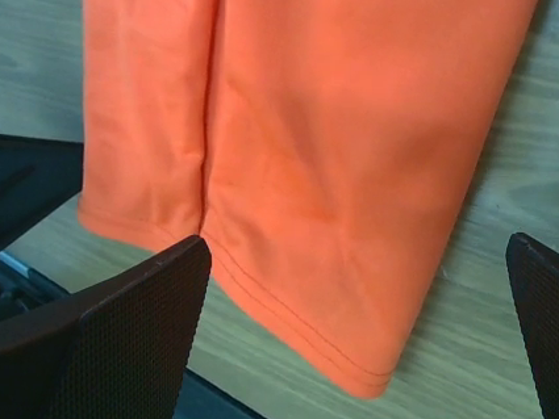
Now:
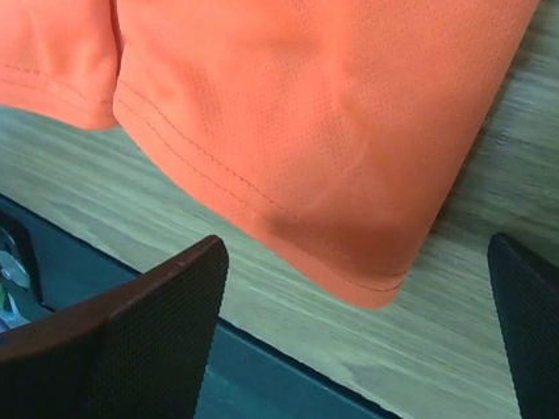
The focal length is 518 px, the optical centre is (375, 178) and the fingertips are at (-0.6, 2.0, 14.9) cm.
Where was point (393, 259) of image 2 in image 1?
[382, 359]
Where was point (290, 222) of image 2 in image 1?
[312, 334]
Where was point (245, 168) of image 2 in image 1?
[283, 295]
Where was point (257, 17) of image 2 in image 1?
[297, 199]
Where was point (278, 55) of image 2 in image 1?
[308, 222]
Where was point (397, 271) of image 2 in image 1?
[386, 368]
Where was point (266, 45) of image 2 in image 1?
[302, 216]
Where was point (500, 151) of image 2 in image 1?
[458, 295]
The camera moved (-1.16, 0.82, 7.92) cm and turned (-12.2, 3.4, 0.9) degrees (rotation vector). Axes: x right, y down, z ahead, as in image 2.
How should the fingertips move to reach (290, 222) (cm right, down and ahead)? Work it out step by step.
Same point in image 1: (312, 334)
Lens distortion: small
Corrected for the turn = (312, 334) rotated by (12.2, -3.4, -0.9) degrees = (285, 221)
Parallax in x = 285 - 290 = -5 px, too small to triangulate
Depth by eye ≈ 15.6 cm
Right of the camera = (x - centre x) * depth / focal length = (290 - 375) * 15.6 / 518 = -2.6 cm
Down from the camera = (y - centre y) * depth / focal length = (222 - 178) * 15.6 / 518 = 1.3 cm
From the fingertips = (right, down, depth) - fingertips = (-2.6, 1.3, 15.6) - (-0.6, 2.0, 14.9) = (-2.0, -0.7, 0.7) cm
Between the fingers? maybe
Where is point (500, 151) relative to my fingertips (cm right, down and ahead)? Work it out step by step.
Same point in image 1: (458, 295)
Lens distortion: small
Corrected for the turn = (458, 295) rotated by (12.2, -3.4, -0.9) degrees = (426, 181)
Parallax in x = 426 - 500 = -74 px
Pixels from centre = 426 - 375 = 51 px
Depth = (focal length * move right - pixels from centre * move ahead) / parallax = (518 * (-1.16) - 51 * 7.92) / (-74) = (-600.88 - 403.92) / (-74) = -1004.8 / (-74) = 13.6 cm
Right of the camera = (x - centre x) * depth / focal length = (500 - 375) * 13.6 / 518 = 3.3 cm
Down from the camera = (y - centre y) * depth / focal length = (151 - 178) * 13.6 / 518 = -0.7 cm
From the fingertips = (right, down, depth) - fingertips = (3.3, -0.7, 13.6) - (-0.6, 2.0, 14.9) = (3.9, -2.7, -1.3) cm
Between the fingers? no
